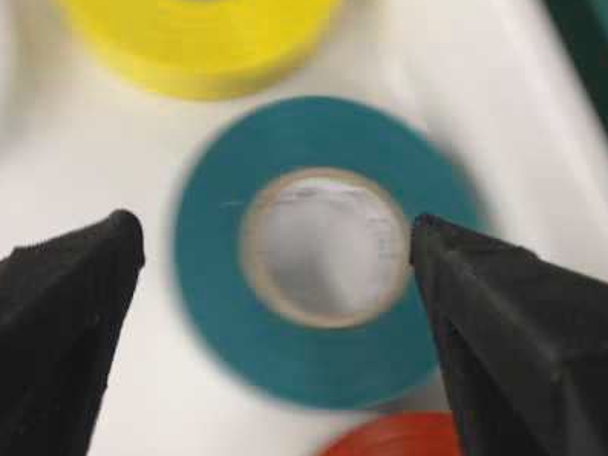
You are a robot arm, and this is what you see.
[request] From the camera, how far is the spot at 209,100?
A) 5.3 centimeters B) 11.6 centimeters C) 25.4 centimeters
[reply] C
[request] How far are the spot at 210,368 and the spot at 22,303 from each other?
A) 13.4 centimeters B) 5.2 centimeters C) 8.3 centimeters D) 21.6 centimeters
[reply] A
[request] From the camera's point of view, is the spot at 267,242 or the spot at 22,303 farther away?
A) the spot at 267,242 B) the spot at 22,303
[reply] A
[request] distance from camera to the spot at 244,91?
A) 25.2 centimeters B) 10.6 centimeters C) 16.3 centimeters D) 38.7 centimeters
[reply] A
[request] What's the range from the camera to the spot at 305,387?
A) 5.4 centimeters B) 11.0 centimeters C) 2.6 centimeters D) 22.6 centimeters
[reply] D
[request] Estimate the camera's range to the spot at 210,368.
A) 7.2 centimeters B) 23.8 centimeters C) 13.0 centimeters D) 3.9 centimeters
[reply] B
[request] Would you say the spot at 541,66 lies more than 10 centimeters from where the camera is?
A) No B) Yes
[reply] B
